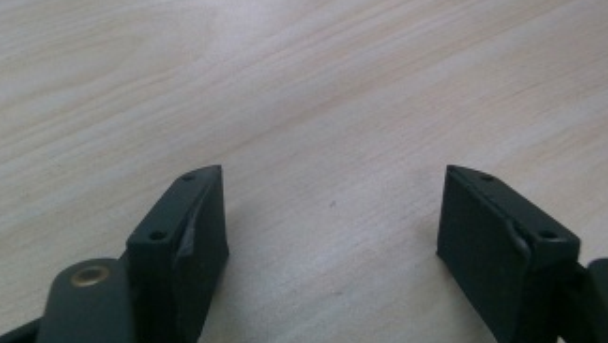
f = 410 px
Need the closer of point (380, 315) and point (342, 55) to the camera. point (380, 315)
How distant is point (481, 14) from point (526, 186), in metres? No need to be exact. 0.08 metres
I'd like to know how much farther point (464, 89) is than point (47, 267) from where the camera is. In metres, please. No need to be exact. 0.03 metres
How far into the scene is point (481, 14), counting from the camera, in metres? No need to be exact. 0.16 metres
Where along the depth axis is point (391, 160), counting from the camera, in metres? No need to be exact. 0.13 metres
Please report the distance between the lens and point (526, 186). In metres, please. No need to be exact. 0.12 metres
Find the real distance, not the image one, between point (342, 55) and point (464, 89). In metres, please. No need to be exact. 0.04 metres
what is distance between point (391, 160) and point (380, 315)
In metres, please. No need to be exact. 0.05 metres
